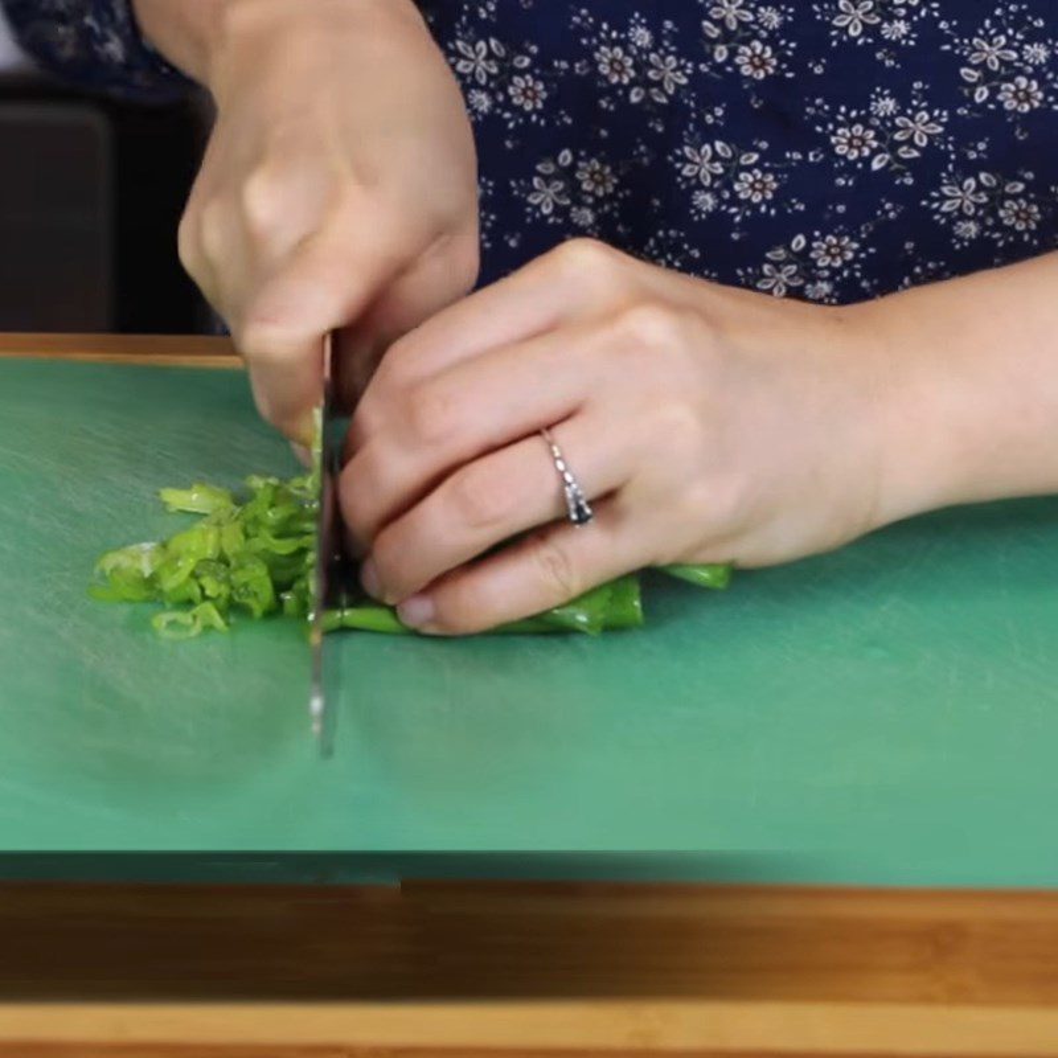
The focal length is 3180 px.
The silver ring seen at column 569, row 486 length? My estimate is 2.2 cm.
how far away is the kitchen knife seen at column 328, row 564 from the camera in this shot The kitchen knife seen at column 328, row 564 sits about 67.7 cm away.
